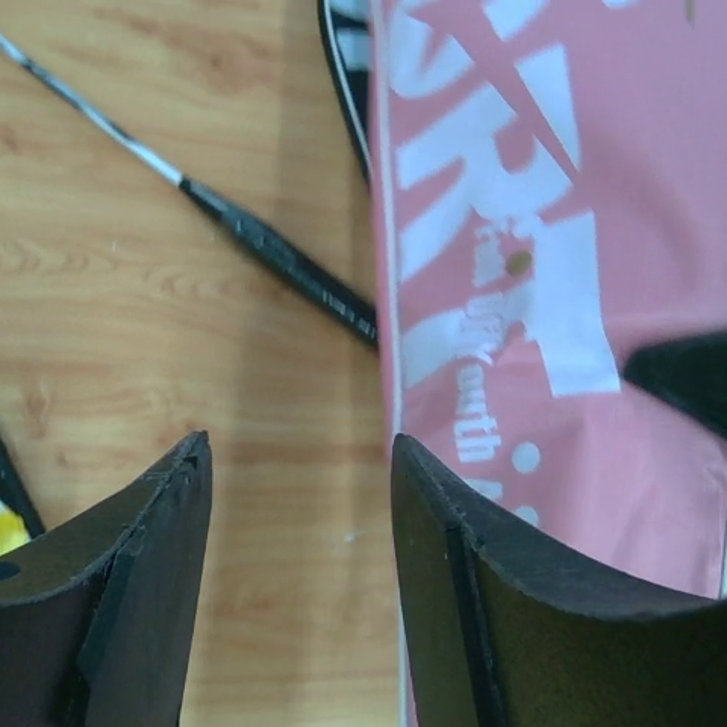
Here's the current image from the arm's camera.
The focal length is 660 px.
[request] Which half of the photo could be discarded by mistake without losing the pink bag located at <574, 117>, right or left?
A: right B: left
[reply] B: left
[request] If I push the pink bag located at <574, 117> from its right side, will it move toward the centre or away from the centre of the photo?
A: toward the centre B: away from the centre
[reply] A: toward the centre
